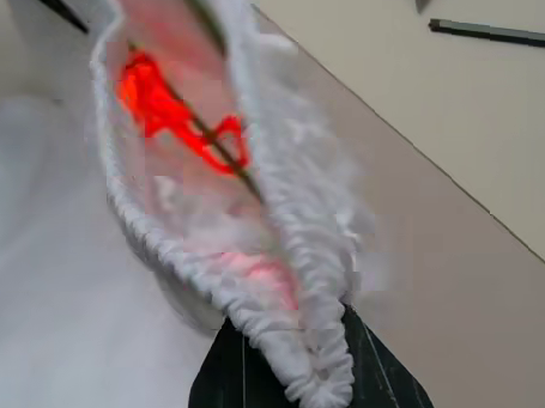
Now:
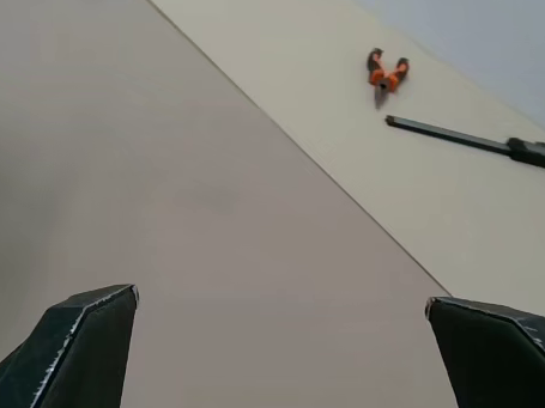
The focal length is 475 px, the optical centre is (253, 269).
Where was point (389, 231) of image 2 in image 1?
[430, 164]
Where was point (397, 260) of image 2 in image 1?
[439, 200]
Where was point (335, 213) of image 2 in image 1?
[363, 148]
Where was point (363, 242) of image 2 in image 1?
[397, 181]
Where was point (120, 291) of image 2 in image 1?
on the gripper
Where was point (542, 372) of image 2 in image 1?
on the gripper
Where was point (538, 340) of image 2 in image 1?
on the gripper
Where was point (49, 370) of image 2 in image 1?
on the gripper
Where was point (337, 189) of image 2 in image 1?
[366, 118]
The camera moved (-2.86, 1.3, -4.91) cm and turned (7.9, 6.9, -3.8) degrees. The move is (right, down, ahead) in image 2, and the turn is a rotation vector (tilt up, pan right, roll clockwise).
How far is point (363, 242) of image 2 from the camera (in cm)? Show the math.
Match in image 1: (397, 181)
Lens distortion: small
Without the rotation = (397, 181) rotated by (-7.9, -6.9, 3.8) degrees = (338, 256)
Disparity in x = 338 - 363 = -25 px
Pixels from centre = 338 - 253 = 85 px
Depth = (focal length · move right - pixels from centre · move ahead) / disparity = (475 · (-2.86) - 85 · (-4.91)) / (-25) = (-1358.5 - (-417.35)) / (-25) = -941.15 / (-25) = 37.6 cm
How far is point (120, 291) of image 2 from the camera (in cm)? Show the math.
Match in image 1: it moves with the camera, so can't triangulate
Estimated depth ≈ 9.2 cm
